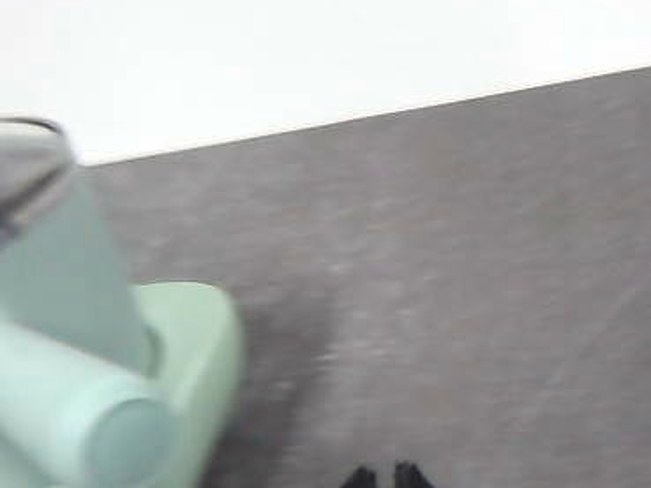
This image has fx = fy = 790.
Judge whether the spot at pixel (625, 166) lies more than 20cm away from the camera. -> yes
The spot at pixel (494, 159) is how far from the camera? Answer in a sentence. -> That's 57.1cm.
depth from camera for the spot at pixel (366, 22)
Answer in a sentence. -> I'd say 69.6cm.
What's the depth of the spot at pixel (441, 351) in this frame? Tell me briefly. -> 37.7cm, roughly.
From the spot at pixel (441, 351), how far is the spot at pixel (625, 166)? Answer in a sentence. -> They're about 21.5cm apart.
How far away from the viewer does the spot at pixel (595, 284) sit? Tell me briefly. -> 39.3cm from the camera.
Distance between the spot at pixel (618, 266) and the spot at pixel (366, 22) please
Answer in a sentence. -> The distance is about 37.4cm.
